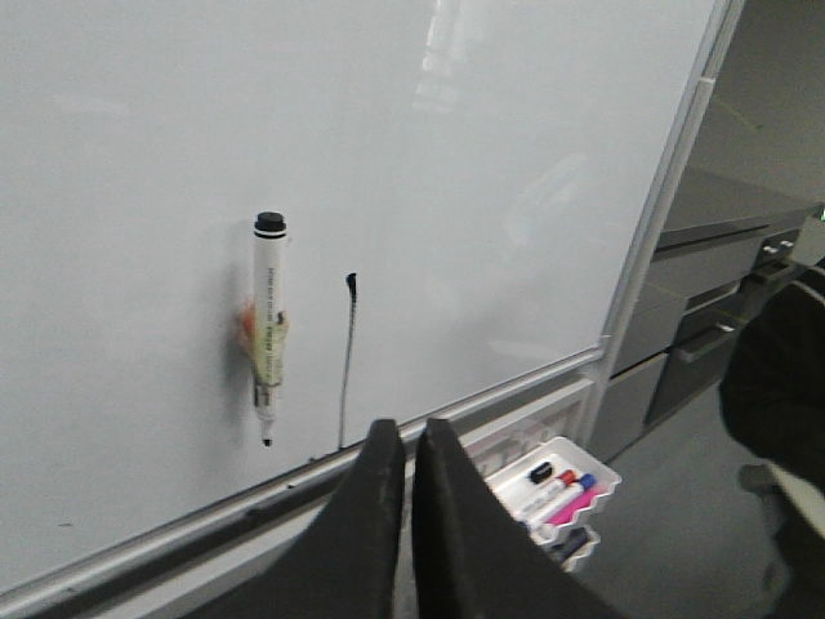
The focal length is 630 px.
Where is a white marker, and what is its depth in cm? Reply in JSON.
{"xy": [271, 228], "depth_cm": 30.3}
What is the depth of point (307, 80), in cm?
30.8
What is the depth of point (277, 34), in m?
0.29
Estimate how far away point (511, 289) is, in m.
0.54
